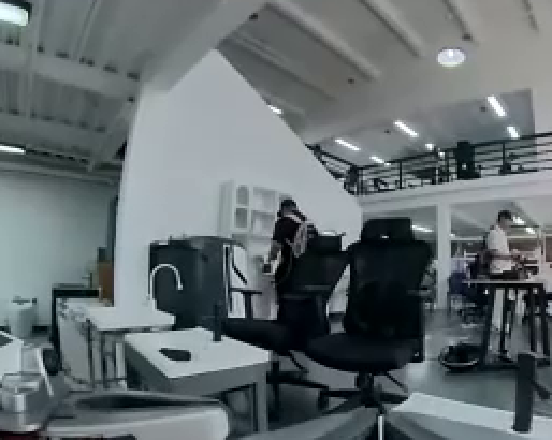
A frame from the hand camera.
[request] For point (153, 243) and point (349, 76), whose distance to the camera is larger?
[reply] point (349, 76)
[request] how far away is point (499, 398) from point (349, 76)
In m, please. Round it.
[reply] 8.9
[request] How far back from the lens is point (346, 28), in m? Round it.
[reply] 7.2
